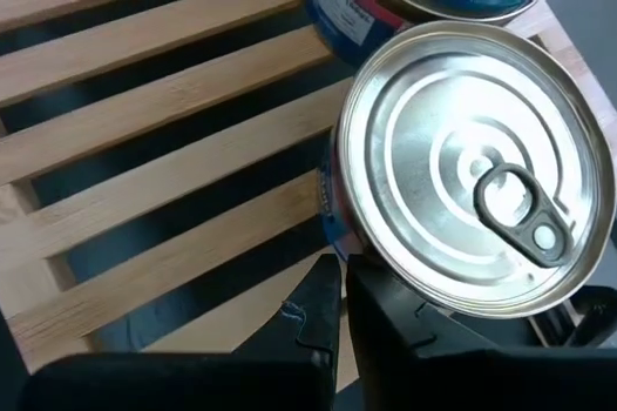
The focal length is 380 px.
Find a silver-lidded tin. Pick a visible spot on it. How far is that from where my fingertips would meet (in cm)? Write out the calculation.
Where the fingertips would meet: at (350, 274), depth ≈ 10.9 cm
Silver-lidded tin: at (475, 183), depth ≈ 10.4 cm
Ahead = object depth - fingertip depth = 10.4 - 10.9 = -0.5 cm
Right of the fingertips ≈ 3.4 cm
Down from the fingertips ≈ -2.5 cm
Total distance = √(ahead² + right² + down²) = √((-0.5)² + 3.4² + (-2.5)²) = 4.2 cm
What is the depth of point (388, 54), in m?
0.104
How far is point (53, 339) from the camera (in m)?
0.115
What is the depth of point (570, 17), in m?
1.601
